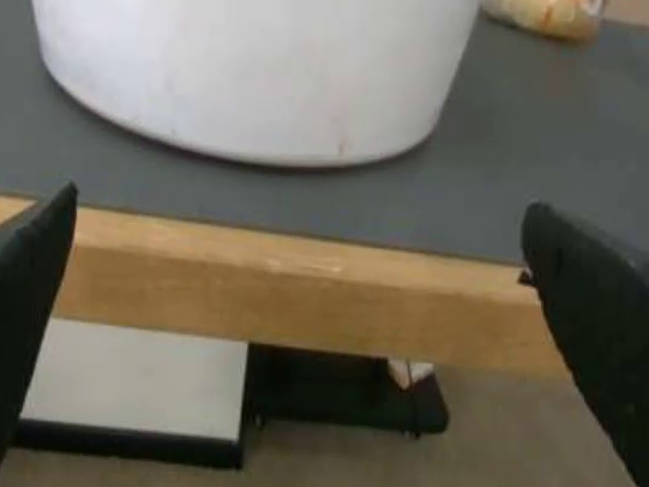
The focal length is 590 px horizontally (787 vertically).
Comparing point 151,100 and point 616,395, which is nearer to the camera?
point 616,395

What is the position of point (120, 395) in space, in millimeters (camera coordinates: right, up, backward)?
(-387, -216, -1071)

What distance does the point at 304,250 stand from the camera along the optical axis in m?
0.18

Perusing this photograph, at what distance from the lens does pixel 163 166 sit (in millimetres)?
198

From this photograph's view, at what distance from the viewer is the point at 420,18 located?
0.658ft

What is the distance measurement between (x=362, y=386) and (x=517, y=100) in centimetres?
102.7

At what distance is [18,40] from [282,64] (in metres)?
0.15

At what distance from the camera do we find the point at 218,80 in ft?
0.61

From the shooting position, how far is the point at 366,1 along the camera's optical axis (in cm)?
18.5

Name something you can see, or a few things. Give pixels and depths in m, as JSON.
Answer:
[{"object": "desk", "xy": [216, 281], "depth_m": 0.174}]

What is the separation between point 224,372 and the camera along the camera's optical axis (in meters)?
1.09

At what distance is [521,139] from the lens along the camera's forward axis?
0.29 meters

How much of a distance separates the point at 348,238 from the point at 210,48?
64mm

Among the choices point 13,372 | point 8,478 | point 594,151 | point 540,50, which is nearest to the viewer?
point 13,372

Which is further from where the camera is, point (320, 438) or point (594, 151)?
point (320, 438)

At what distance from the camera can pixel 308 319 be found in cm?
18.4

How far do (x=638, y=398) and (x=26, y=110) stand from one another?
0.660 ft

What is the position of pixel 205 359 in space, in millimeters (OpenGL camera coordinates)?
(-224, -162, -1075)
